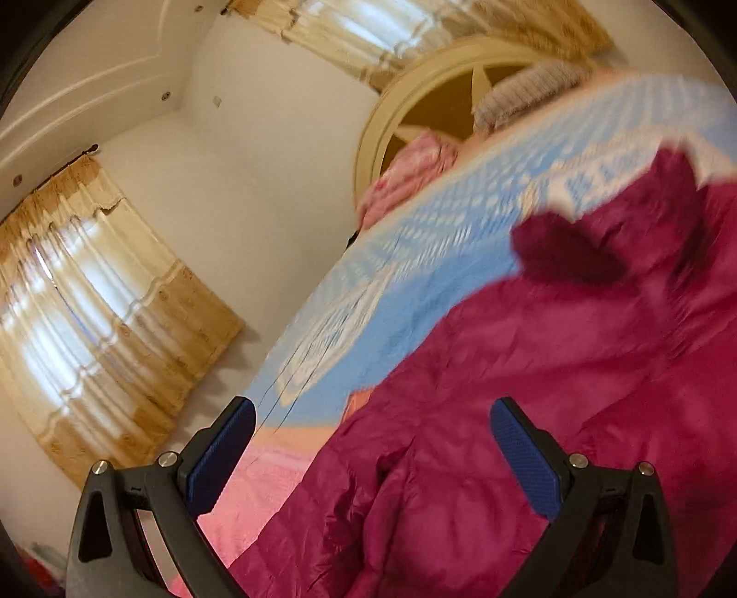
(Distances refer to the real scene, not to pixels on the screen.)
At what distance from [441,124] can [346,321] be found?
4.411ft

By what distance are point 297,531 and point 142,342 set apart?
1.487 metres

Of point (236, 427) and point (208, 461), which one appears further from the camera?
point (236, 427)

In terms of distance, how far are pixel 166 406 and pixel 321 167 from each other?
178.9cm

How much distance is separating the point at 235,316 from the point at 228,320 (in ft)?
0.174

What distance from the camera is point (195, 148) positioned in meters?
1.661

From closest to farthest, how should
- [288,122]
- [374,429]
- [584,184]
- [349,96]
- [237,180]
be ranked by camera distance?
[374,429] → [584,184] → [349,96] → [288,122] → [237,180]

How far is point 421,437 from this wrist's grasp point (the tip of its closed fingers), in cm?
5.4

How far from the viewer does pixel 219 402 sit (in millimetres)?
1410

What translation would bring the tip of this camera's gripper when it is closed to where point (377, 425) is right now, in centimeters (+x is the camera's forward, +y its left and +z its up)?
(6.1, -0.4, -4.4)

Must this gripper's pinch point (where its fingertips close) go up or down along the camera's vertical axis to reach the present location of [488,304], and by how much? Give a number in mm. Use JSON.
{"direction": "up", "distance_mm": 44}

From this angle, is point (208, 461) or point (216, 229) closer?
point (208, 461)

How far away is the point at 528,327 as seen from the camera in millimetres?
163

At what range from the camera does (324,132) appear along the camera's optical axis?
1.552 m

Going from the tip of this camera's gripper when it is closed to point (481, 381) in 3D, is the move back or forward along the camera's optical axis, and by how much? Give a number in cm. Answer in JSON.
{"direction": "forward", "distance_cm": 3.1}

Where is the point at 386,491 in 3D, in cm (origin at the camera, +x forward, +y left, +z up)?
(13.7, -0.8, -9.9)

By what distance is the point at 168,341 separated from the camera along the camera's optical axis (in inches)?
49.42

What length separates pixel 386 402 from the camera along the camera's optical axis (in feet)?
0.696

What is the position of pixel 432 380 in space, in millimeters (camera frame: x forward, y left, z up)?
(195, -43, -46)

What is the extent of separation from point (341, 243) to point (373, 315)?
5.898 feet

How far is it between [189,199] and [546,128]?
6.796 ft

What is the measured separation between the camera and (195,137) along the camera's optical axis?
1681mm

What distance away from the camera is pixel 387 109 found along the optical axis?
1.295 metres

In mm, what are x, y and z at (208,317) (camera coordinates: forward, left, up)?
(1463, 958, -10)

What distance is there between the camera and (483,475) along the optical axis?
4.39 inches

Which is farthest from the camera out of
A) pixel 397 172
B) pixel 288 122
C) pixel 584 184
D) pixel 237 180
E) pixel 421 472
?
pixel 237 180

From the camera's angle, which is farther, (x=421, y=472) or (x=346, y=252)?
(x=346, y=252)
